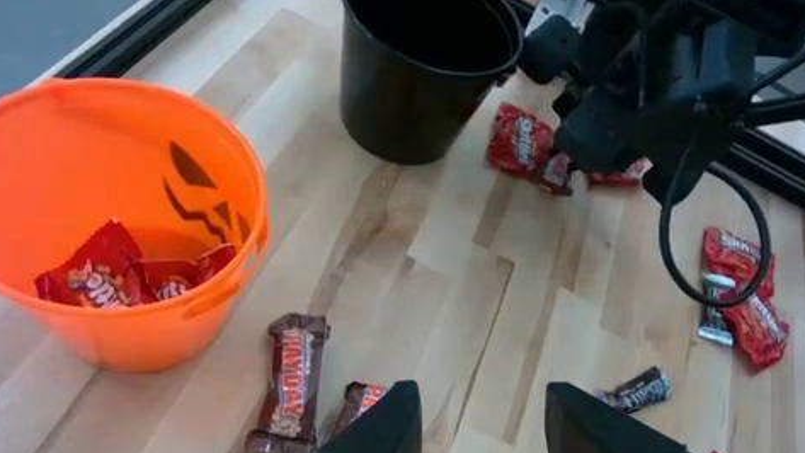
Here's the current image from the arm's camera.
Along its own axes, the gripper should go toward the dark brown candy bar at [285, 433] by 0.103 m left and 0.131 m down.
The gap from the gripper tips to the reddish-brown candy bar at [96, 280] is around 0.325 m.
